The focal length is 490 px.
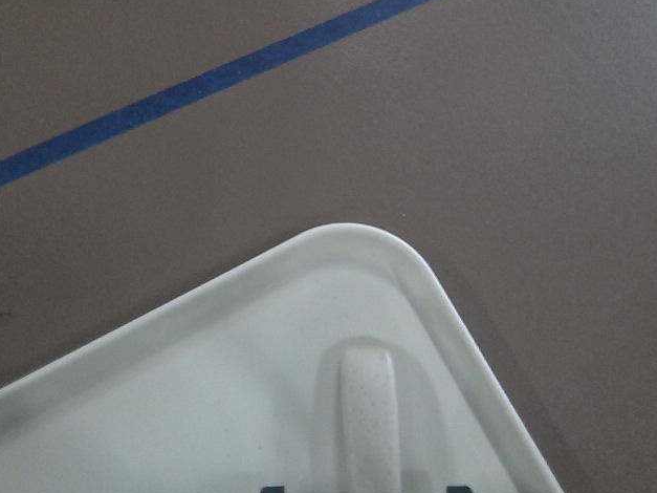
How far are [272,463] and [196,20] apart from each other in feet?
0.571

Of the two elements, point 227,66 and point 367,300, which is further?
point 227,66

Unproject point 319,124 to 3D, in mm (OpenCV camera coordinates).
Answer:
(-4, -48, 193)

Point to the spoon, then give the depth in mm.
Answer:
(366,414), 162 mm

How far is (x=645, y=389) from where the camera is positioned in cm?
17.5

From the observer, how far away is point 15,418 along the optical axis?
0.526 feet

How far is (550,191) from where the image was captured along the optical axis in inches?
7.51

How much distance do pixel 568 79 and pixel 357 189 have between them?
10.1 cm

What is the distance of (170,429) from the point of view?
0.538ft

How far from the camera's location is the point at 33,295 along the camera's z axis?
0.174m

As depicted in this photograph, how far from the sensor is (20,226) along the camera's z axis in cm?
18.0

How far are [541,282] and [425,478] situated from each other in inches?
3.23

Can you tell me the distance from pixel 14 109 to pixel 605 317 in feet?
0.785

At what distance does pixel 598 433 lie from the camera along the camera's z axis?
17.1cm

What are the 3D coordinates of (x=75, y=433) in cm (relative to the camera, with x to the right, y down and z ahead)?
(-8.4, 6.3, 16.3)

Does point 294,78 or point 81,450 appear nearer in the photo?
point 81,450

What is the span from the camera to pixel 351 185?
0.188 meters
